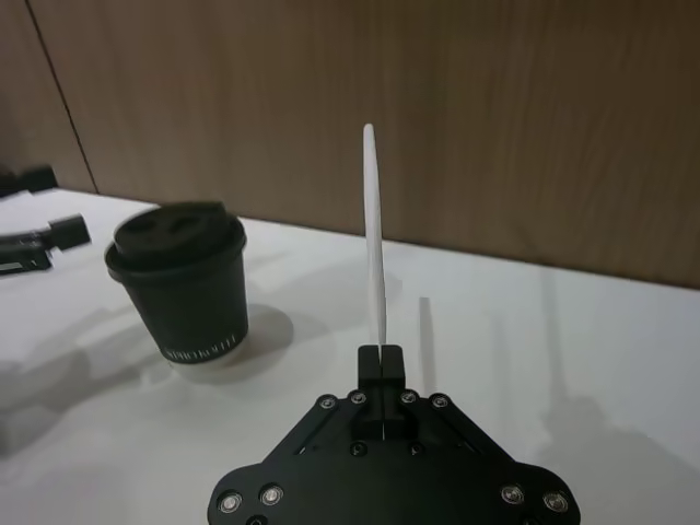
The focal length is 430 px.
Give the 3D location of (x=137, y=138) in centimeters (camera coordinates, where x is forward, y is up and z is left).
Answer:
(53.3, 15.5, 26.9)

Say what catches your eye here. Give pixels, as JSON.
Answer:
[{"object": "straw", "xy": [375, 231]}]

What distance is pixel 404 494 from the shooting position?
10.1 cm

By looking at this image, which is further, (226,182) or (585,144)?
(226,182)

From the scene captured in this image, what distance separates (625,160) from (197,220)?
324mm

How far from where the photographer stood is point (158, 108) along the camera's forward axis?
0.49 m

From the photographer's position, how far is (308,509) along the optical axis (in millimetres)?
98

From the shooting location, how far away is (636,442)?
8.84 inches

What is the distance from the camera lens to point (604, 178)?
0.35 meters

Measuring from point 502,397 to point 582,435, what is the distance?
4.4 cm

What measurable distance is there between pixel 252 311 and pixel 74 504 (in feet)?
0.50

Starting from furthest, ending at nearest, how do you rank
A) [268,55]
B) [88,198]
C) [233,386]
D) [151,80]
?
[88,198] > [151,80] > [268,55] > [233,386]

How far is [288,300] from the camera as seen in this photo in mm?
329

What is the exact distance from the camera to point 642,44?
293 mm

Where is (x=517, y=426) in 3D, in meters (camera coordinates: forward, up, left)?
(0.235, -0.090, -0.091)

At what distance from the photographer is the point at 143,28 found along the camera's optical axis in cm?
44.1

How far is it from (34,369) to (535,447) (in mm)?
313

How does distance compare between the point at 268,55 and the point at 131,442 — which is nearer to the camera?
the point at 131,442
